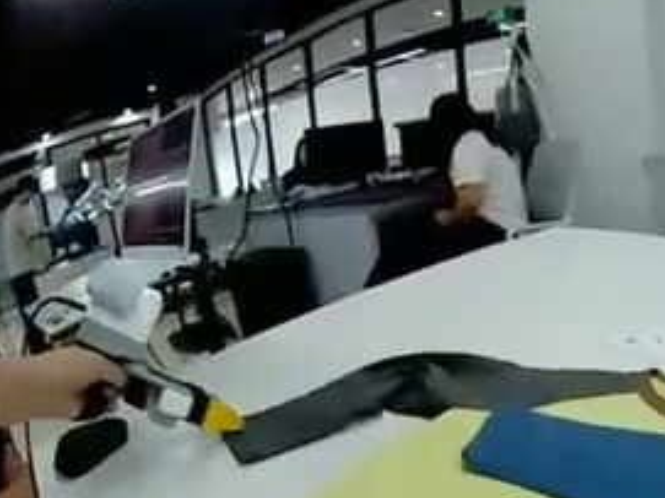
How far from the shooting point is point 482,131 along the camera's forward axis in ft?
7.01

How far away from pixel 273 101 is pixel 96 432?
556.2 cm

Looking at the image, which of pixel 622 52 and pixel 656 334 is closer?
pixel 656 334

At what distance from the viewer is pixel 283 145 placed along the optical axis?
5.70 meters

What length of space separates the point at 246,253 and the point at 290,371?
238.7 cm

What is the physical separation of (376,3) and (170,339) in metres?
3.20

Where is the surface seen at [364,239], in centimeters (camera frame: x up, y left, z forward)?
(4.3, -14.1, 233.4)

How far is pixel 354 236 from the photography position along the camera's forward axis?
237.9 cm

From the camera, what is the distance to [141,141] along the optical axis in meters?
0.95

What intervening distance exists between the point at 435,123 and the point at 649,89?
104.7 centimetres

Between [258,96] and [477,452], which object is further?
[258,96]

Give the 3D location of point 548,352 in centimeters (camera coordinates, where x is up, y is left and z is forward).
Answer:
(-10.7, -23.0, 50.9)

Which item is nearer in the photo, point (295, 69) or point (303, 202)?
point (303, 202)

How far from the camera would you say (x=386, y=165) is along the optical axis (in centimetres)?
320.5

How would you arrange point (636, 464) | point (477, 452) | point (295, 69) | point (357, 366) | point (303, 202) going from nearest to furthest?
1. point (636, 464)
2. point (477, 452)
3. point (357, 366)
4. point (303, 202)
5. point (295, 69)

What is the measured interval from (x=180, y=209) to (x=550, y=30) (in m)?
2.37

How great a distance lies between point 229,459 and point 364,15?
4649 mm

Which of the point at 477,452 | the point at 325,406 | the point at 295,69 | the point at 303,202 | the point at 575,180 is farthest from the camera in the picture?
the point at 295,69

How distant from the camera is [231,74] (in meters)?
6.22

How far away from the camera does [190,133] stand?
76.0 cm

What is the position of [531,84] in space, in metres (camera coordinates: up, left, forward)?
(0.896, -0.946, 2.464)

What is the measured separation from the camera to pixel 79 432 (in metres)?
0.52

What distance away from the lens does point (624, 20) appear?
2.11 meters
